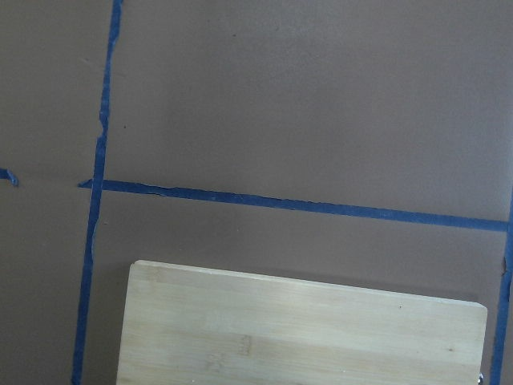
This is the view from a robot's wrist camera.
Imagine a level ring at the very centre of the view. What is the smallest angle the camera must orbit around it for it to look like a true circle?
roughly 1 deg

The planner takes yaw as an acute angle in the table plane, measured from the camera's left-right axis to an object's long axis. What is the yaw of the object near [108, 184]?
roughly 6 deg

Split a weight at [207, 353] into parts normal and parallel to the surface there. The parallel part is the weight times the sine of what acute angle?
roughly 1 deg

